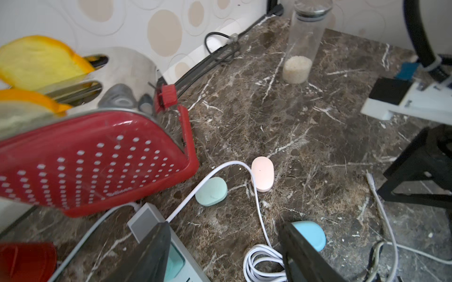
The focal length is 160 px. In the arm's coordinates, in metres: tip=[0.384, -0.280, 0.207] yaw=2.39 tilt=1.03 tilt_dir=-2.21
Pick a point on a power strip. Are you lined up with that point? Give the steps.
Power strip: pixel (184, 270)
Spot straight below the gripper: (245, 238)
Error right in the picture ≈ -0.088 m
Error up in the picture ≈ -0.038 m
Picture right, in the arm's axes = (cos(yaw), sin(yaw)) = (cos(2.39), sin(2.39)) = (-0.731, 0.683)
Picture up, in the arm's axes = (-sin(yaw), cos(yaw)) = (-0.683, -0.731)
Move = error right × picture right + error up × picture up = -0.088 × (-0.731, 0.683) + (-0.038) × (-0.683, -0.731) = (0.090, -0.032) m
Target = tip + move = (0.384, -0.280) + (0.090, -0.032) = (0.474, -0.312) m
Distance to move = √(0.090² + (-0.032)²) = 0.096 m
Lined up (within 0.02 m)? 0.096 ≥ 0.02, so no
